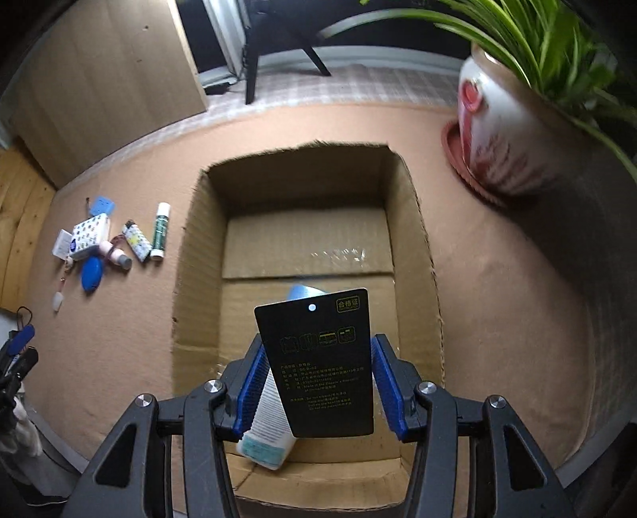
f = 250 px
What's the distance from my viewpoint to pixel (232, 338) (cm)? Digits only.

20.0

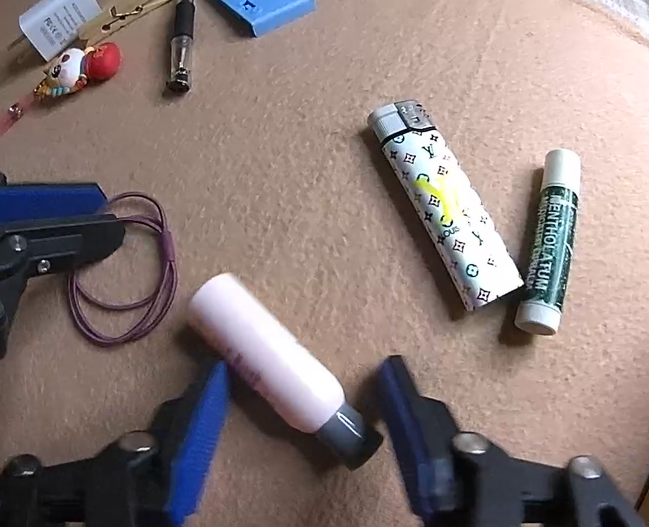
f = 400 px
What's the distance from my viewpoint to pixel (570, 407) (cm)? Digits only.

11.9

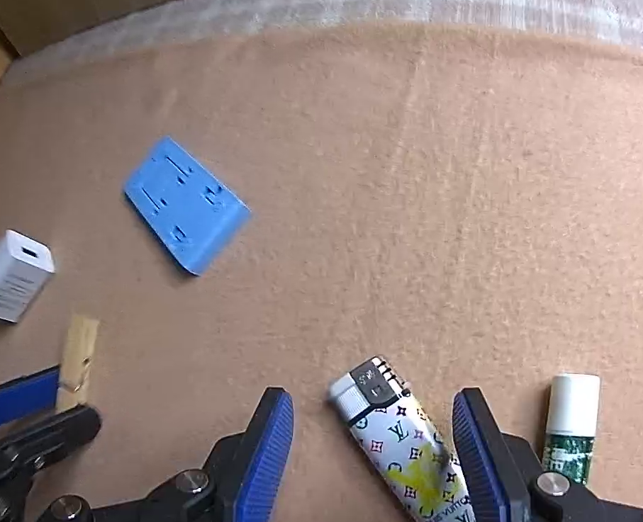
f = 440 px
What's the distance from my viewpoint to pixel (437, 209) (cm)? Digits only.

15.6

